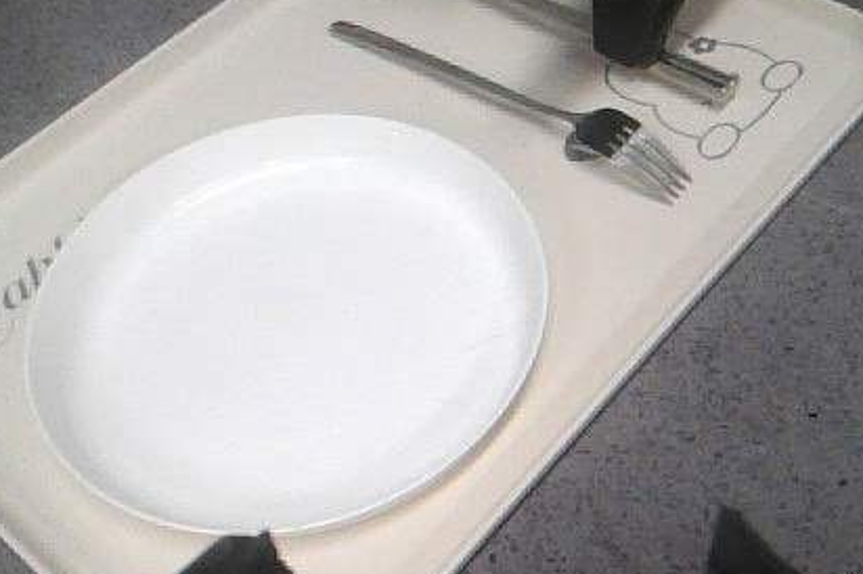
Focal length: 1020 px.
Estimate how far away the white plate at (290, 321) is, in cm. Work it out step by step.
True size ≈ 18.2 cm
Edges: (32, 323), (543, 323)
Apparent size = 543 - 32 = 511 px
Depth = focal length · true size / apparent size = 1020 · 18.2 / 511 = 36.3 cm
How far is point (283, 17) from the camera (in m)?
0.48
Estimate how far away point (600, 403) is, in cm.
34.7
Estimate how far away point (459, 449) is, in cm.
33.7
